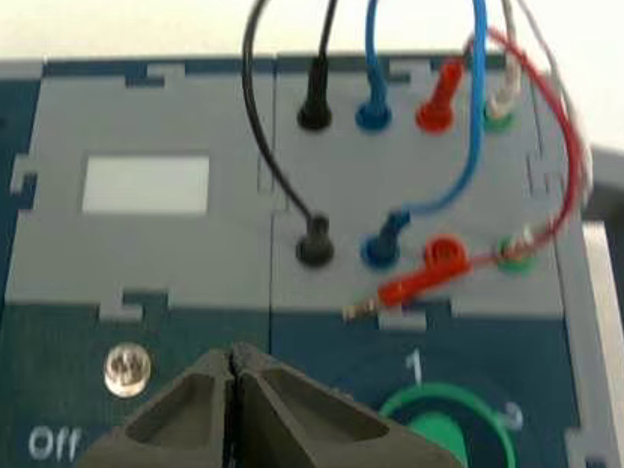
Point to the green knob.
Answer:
(448, 444)

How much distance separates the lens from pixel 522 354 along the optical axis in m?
0.23

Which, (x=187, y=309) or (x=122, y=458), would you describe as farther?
(x=187, y=309)

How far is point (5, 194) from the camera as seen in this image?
0.776 feet

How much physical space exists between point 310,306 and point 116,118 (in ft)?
0.36

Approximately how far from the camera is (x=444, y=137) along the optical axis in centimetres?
25.6

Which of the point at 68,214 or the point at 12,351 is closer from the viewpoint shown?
the point at 12,351

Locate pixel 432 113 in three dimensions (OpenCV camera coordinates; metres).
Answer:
(0.043, -0.045, 0.253)

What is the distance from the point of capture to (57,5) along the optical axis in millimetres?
381

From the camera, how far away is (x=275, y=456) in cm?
10.0

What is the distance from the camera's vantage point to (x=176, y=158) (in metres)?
0.25

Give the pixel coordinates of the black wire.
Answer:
(254, 124)

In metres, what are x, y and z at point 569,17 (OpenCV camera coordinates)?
(0.140, -0.121, 0.392)

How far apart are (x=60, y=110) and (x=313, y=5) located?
0.19m

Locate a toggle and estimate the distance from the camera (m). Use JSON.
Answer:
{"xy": [127, 372], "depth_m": 0.213}

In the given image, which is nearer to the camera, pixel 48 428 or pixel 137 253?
pixel 48 428

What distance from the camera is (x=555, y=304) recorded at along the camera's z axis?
233 millimetres

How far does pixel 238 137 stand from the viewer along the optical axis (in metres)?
0.25

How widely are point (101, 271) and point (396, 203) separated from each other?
11.1cm

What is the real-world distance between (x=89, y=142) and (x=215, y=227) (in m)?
0.07
